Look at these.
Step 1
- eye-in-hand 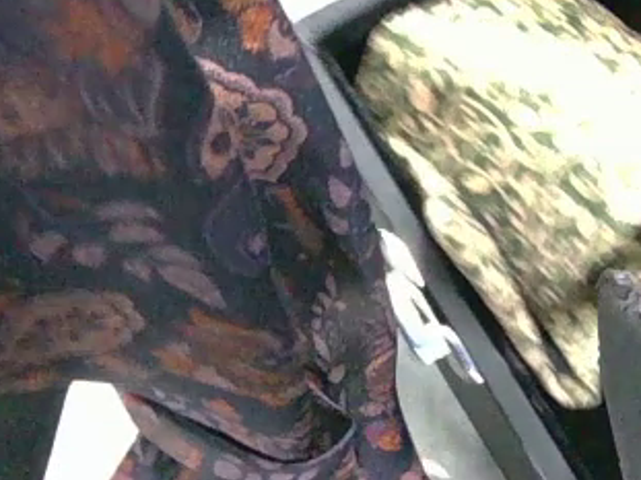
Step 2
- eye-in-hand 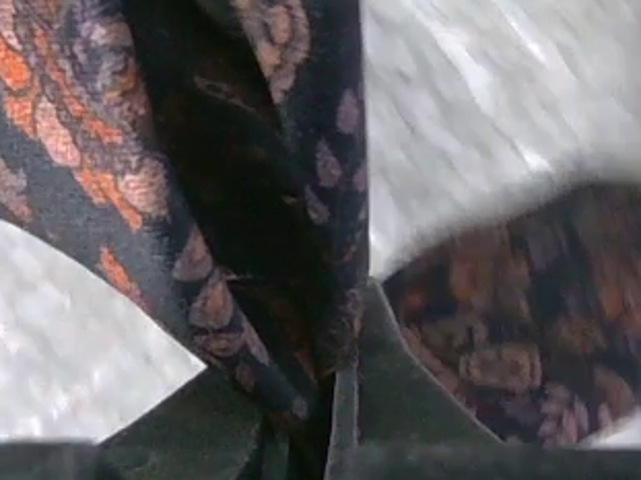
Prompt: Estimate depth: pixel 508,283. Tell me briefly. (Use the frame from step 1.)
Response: Looks like 6.2 inches.

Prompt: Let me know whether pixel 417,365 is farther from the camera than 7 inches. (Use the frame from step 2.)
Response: No

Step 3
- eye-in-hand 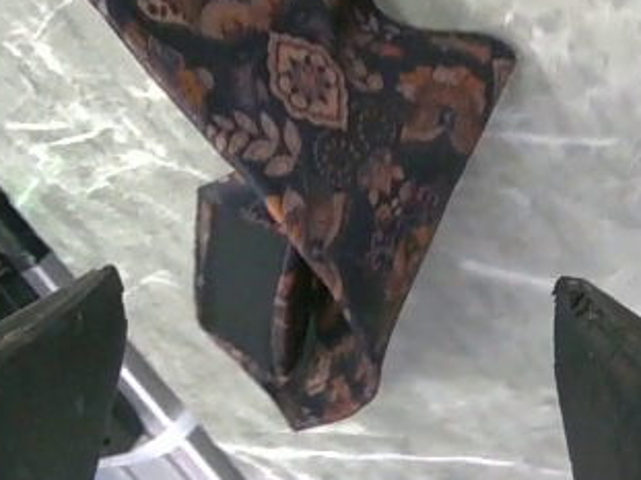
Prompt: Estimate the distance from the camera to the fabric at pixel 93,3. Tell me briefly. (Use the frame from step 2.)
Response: It's about 3.8 inches away.

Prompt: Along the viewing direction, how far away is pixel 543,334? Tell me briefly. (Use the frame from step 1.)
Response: Maybe 7.1 inches.

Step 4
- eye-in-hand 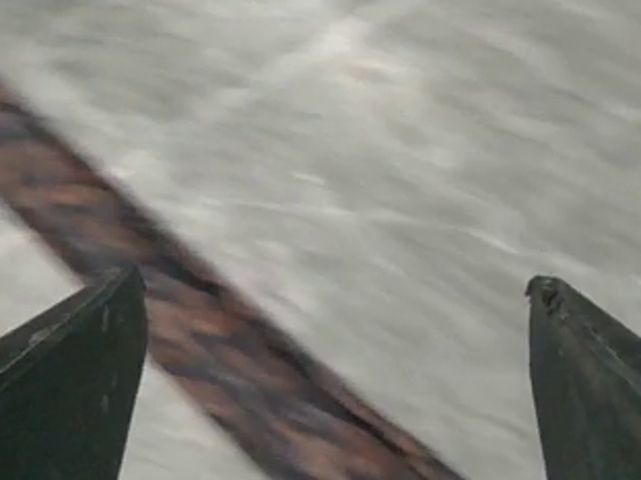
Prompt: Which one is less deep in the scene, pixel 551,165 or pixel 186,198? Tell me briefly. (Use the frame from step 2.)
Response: Going with pixel 186,198.

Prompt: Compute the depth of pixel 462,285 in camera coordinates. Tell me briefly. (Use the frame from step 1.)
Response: The depth is 6.6 inches.

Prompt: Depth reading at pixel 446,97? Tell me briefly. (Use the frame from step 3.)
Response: Roughly 7.7 inches.

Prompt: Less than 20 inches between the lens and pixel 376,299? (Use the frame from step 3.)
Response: Yes

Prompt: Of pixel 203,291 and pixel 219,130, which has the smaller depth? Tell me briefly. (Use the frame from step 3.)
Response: Looks like pixel 219,130.

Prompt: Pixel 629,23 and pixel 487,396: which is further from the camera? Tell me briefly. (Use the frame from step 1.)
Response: Farther: pixel 629,23

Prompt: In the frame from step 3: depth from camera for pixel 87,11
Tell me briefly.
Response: Around 9.7 inches.

